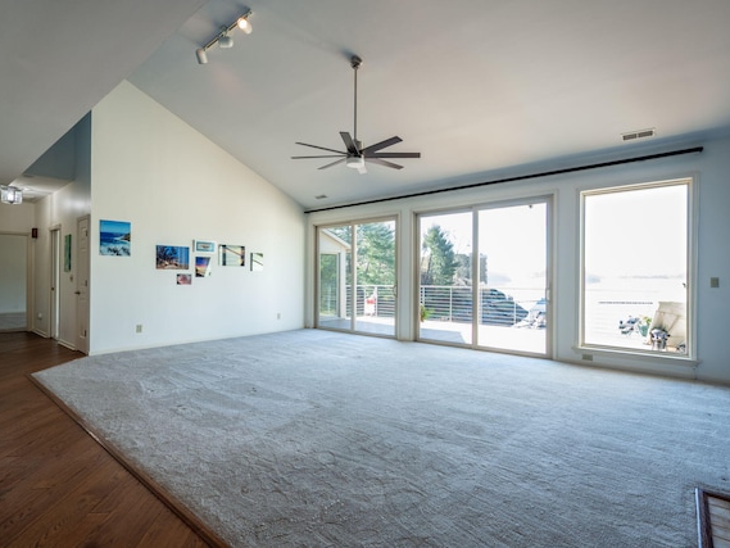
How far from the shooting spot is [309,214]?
28.9ft

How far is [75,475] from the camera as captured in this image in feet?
7.77

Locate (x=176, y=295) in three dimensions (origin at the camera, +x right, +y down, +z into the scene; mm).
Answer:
(-3226, 374, 6629)

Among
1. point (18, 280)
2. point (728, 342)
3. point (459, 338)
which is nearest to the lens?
point (728, 342)

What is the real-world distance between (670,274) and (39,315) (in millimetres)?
11077

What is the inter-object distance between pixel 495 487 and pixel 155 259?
611 cm

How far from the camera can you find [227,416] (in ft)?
10.7

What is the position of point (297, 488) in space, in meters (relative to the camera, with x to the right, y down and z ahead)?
(-0.38, 1.20, 2.15)

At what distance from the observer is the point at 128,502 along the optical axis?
2.07m

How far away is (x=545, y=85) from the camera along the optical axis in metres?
4.00

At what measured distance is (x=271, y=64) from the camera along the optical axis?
4.73 m

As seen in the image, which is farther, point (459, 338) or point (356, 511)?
point (459, 338)

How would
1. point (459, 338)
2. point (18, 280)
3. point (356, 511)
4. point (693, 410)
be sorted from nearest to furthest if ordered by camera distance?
point (356, 511)
point (693, 410)
point (459, 338)
point (18, 280)

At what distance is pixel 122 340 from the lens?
602 cm

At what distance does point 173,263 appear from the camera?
6.58 m

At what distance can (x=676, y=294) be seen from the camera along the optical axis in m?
4.69

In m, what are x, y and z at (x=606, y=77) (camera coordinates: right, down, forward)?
(2.41, -1.96, 3.73)

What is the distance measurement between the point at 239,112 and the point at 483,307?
4.93 meters

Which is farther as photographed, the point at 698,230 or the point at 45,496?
the point at 698,230

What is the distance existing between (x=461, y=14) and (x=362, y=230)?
4882 millimetres

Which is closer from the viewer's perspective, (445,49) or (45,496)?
(45,496)

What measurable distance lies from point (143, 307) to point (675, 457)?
6.81 metres

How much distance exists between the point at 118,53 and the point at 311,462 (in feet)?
9.59
